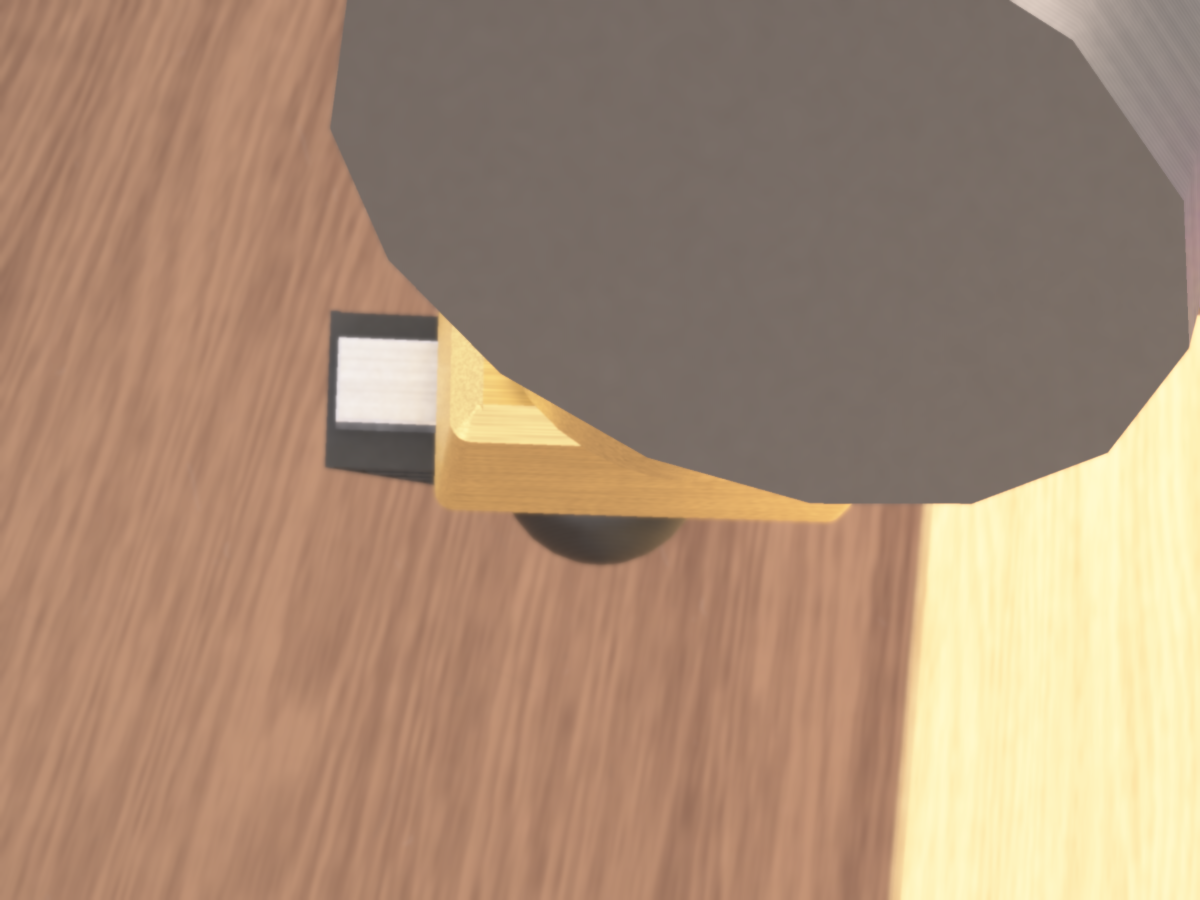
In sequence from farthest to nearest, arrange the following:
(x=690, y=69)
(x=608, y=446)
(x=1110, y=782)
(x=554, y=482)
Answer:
(x=1110, y=782) > (x=554, y=482) > (x=608, y=446) > (x=690, y=69)

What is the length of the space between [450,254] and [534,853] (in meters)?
1.18

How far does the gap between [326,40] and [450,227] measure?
162.5cm

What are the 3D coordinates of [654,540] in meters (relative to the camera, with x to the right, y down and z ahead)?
(0.010, 0.017, 0.408)

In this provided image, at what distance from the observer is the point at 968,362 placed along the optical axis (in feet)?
0.64

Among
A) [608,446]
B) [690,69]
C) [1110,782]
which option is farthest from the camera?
[1110,782]

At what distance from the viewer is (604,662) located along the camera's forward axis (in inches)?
56.47

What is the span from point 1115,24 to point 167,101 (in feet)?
5.41

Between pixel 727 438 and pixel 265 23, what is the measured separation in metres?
1.65

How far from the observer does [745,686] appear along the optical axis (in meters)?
1.42

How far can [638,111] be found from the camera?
183 millimetres

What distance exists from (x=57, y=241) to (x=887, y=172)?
5.111 feet

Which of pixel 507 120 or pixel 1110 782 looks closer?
pixel 507 120

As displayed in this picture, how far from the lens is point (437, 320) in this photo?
0.38 metres

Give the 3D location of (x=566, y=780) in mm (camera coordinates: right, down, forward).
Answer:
(-22, 213, 1385)

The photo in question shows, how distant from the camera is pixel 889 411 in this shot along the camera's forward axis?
0.670ft

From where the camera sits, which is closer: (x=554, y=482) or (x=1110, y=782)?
(x=554, y=482)

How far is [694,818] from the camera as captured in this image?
1.37m

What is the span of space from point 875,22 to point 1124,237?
28 mm

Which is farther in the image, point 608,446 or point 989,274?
point 608,446

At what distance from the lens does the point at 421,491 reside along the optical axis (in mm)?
1519

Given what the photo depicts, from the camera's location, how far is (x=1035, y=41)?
162 mm

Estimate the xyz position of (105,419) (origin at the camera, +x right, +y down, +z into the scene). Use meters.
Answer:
(-0.360, -0.022, 1.564)
